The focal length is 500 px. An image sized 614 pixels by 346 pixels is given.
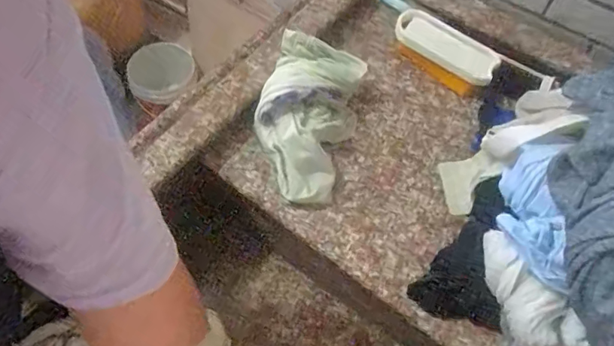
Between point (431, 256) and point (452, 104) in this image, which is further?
point (452, 104)

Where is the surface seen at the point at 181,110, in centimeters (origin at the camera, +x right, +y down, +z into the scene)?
(-14.3, -7.1, 56.5)

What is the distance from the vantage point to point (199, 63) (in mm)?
1498

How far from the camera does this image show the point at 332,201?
22.61 inches

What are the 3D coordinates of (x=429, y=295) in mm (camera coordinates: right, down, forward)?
(133, 134, 539)

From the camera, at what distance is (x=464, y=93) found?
67.4 cm

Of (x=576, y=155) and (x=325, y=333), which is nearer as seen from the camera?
(x=576, y=155)

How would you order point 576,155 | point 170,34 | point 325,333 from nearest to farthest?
1. point 576,155
2. point 325,333
3. point 170,34

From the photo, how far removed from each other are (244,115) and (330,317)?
0.917 feet

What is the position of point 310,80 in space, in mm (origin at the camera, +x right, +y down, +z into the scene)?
(4, -105, 561)

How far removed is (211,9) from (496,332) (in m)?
1.152

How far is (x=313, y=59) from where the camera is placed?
588 millimetres

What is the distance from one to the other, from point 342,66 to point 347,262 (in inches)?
9.25

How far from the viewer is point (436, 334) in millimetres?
523

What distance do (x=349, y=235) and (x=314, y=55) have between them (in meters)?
0.218

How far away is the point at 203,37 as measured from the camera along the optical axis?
147.7 cm

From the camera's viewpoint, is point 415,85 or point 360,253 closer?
point 360,253

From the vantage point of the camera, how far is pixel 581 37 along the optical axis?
67.7 cm

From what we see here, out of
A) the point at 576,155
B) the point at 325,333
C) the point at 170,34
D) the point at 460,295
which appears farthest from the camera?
the point at 170,34

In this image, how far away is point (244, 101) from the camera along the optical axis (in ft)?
1.914

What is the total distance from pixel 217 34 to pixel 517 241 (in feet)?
3.792

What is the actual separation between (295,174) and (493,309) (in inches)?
9.91

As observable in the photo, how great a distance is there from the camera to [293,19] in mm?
655
